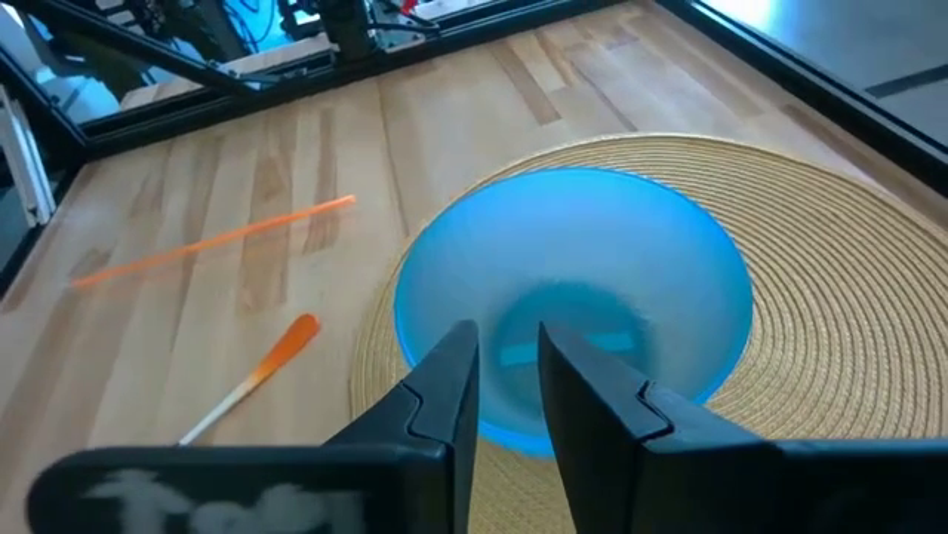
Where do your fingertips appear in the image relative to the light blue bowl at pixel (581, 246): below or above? Below.
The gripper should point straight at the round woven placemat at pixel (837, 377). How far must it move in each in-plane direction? Right: 18.0 cm; down: 8.6 cm.
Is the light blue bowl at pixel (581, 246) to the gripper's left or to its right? Right.
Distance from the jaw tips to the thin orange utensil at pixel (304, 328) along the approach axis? 20.8 cm.
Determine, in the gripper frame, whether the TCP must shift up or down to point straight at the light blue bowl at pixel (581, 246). Down.
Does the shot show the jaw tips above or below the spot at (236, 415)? Above.
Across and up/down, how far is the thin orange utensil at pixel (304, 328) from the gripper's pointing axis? Left: 13.1 cm; down: 10.6 cm.
